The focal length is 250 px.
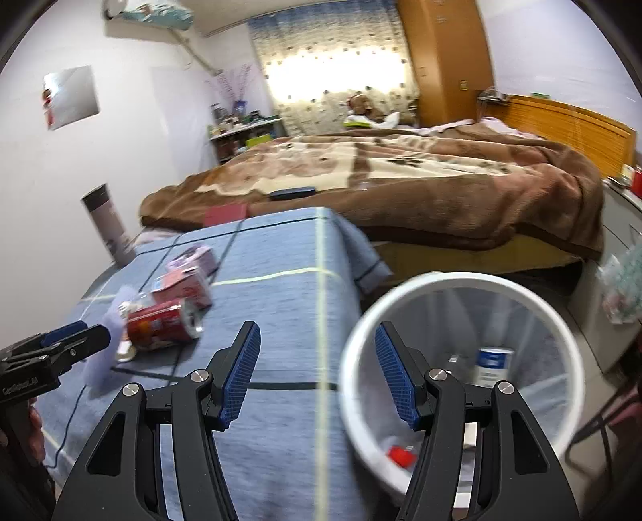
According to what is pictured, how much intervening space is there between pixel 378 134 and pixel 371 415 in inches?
64.69

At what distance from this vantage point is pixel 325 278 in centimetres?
29.4

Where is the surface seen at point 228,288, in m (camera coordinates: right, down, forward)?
(-0.115, 0.030, 0.314)

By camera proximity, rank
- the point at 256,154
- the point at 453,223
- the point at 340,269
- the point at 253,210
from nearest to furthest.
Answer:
the point at 340,269
the point at 453,223
the point at 253,210
the point at 256,154

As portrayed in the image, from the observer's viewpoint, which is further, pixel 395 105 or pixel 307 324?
pixel 395 105

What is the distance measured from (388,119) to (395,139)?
1.10 meters

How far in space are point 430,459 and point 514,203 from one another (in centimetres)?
72.1

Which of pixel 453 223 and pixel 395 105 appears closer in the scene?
pixel 453 223

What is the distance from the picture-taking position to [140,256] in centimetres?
47.7

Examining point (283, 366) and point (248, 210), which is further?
point (248, 210)

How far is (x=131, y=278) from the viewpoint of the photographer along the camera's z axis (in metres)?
0.40

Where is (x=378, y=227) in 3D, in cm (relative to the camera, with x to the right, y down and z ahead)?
(15.2, -9.2, 56.8)

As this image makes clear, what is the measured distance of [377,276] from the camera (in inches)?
19.48

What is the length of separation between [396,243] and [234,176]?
27.42 inches

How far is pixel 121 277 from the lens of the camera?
0.41m

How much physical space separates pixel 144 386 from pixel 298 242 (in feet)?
0.95

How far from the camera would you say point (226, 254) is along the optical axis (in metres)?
0.39

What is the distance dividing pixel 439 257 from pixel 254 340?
0.58 metres

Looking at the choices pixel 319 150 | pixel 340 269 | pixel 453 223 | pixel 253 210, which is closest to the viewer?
pixel 340 269

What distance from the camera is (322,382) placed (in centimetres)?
18.7

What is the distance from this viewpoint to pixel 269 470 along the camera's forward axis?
0.13 m

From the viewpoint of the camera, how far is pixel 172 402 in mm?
59

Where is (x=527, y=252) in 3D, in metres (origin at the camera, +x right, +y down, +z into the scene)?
(0.626, -0.040, 0.526)
